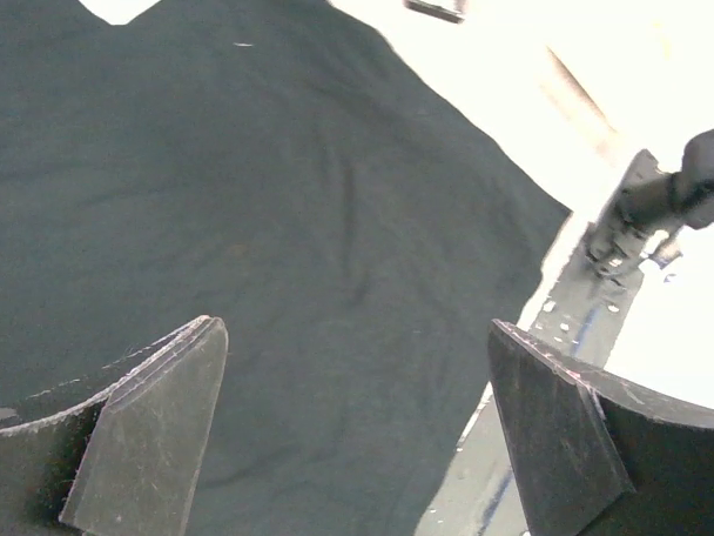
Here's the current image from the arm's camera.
**Question:** What's the distance between pixel 69,426 and pixel 134,149?
[1] 7.8 cm
[2] 3.8 cm
[3] 16.0 cm
[4] 32.8 cm
**Answer:** [4] 32.8 cm

**Question:** Pixel 134,149 or pixel 67,520: which one is nearer the camera?
[1] pixel 67,520
[2] pixel 134,149
**Answer:** [1] pixel 67,520

**Question:** What's the camera's distance to pixel 69,426?
[1] 7.1 cm
[2] 4.9 cm
**Answer:** [1] 7.1 cm

**Question:** Pixel 559,420 — depth?
[1] 9.4 cm
[2] 1.9 cm
[3] 5.5 cm
[4] 3.2 cm
**Answer:** [1] 9.4 cm

**Question:** How far into the scene is pixel 497,441, counting from the camera?
[1] 19.5 cm
[2] 196.3 cm
[3] 90.9 cm
[4] 42.1 cm
**Answer:** [4] 42.1 cm

**Question:** Is pixel 238,86 more in the foreground than pixel 98,440?
[1] Yes
[2] No
**Answer:** [2] No

